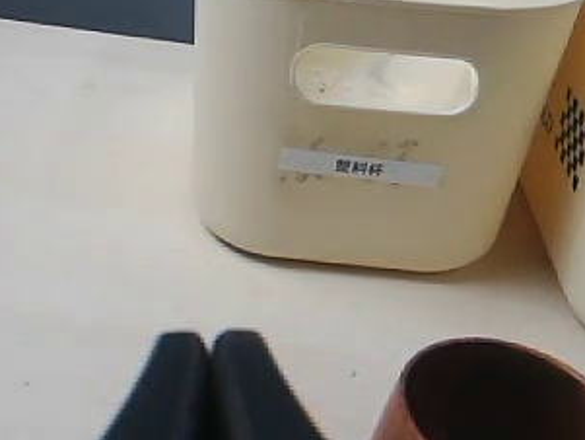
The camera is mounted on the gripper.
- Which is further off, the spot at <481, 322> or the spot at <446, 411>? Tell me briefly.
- The spot at <481, 322> is further away.
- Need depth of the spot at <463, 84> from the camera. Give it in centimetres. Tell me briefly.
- 51.5 cm.
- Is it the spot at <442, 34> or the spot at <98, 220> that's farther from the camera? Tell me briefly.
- I'd go with the spot at <98, 220>.
